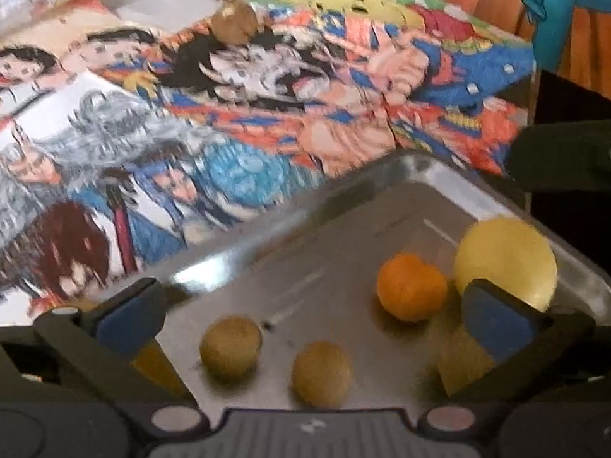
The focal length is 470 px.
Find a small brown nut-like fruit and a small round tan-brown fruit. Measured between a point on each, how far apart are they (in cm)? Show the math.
Small brown nut-like fruit: at (234, 23), depth: about 45.0 cm
Small round tan-brown fruit: at (322, 370), depth: about 18.7 cm
Offset across the image: about 24.8 cm
Depth offset = 45.0 - 18.7 = 26.3 cm
Distance = sqrt(offset across the image^2 + depth offset^2) = sqrt(24.8^2 + 26.3^2) = 36.1 cm
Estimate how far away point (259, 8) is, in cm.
54.7
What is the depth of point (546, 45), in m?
0.806
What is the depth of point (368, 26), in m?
0.505
